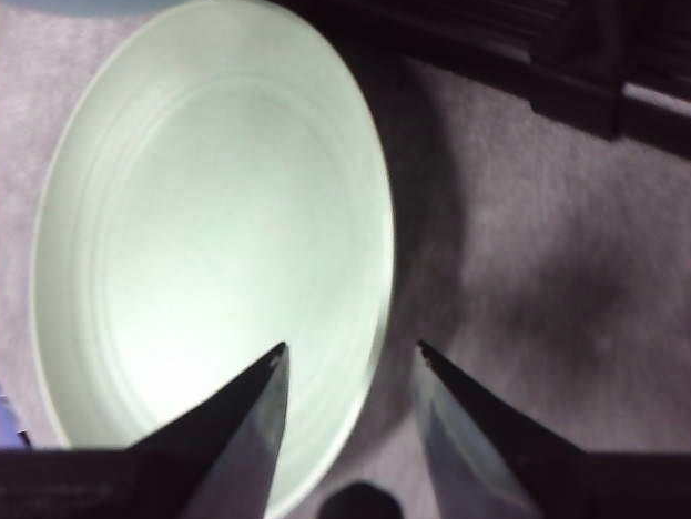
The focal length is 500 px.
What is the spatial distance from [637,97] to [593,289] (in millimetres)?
49

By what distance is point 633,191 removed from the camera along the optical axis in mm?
129

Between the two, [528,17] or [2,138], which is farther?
[2,138]

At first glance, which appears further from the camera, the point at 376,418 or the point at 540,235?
the point at 376,418

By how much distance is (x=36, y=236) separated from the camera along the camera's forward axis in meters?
0.247

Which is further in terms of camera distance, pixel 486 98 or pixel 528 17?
pixel 486 98

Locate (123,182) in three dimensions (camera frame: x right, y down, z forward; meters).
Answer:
(-0.109, -0.038, 0.248)

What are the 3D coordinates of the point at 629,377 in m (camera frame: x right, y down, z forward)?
(0.072, 0.030, 0.127)

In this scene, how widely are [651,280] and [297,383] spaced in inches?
4.61

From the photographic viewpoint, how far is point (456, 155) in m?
0.157

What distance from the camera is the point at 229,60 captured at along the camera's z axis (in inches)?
8.04

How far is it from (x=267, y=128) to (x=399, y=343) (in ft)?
0.334

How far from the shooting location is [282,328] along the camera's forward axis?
19.0cm

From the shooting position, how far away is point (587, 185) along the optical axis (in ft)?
0.445

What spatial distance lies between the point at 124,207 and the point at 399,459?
177mm

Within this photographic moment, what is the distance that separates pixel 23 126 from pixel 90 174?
0.360 feet

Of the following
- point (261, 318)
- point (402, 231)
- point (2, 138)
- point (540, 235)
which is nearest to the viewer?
point (540, 235)

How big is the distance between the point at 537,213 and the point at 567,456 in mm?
93

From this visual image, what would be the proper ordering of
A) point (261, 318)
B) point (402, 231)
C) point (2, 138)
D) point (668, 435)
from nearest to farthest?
point (668, 435) < point (402, 231) < point (261, 318) < point (2, 138)

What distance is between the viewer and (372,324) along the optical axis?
0.526 ft

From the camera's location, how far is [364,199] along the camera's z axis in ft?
0.536

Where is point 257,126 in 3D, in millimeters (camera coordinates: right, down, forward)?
(-36, -54, 205)

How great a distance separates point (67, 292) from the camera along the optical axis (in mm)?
249
